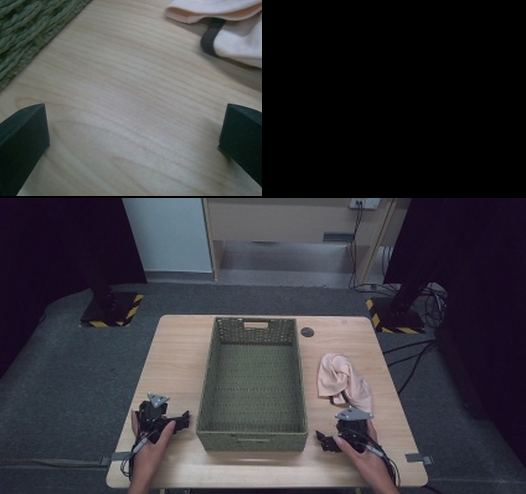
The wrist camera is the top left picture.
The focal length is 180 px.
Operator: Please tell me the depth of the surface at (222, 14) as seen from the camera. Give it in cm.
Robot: 11.9 cm
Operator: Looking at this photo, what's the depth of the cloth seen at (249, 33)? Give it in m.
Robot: 0.115 m
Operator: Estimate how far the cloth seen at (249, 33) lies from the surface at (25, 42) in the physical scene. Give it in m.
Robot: 0.138 m
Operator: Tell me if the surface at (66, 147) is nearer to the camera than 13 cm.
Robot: yep
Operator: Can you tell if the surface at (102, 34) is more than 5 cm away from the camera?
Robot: yep
